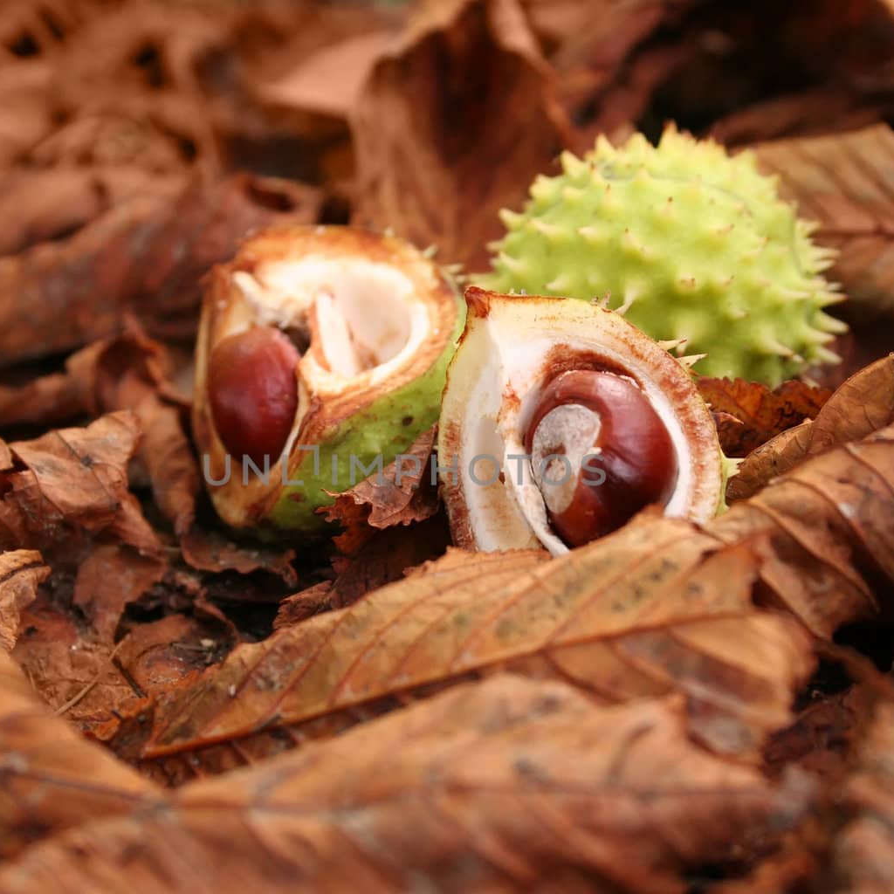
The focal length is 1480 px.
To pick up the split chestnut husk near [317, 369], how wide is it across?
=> 0.040 m.
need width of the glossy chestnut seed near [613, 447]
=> 0.022 m.
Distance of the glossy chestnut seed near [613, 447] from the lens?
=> 0.193 m.
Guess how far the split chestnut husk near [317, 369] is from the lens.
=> 0.232 m.
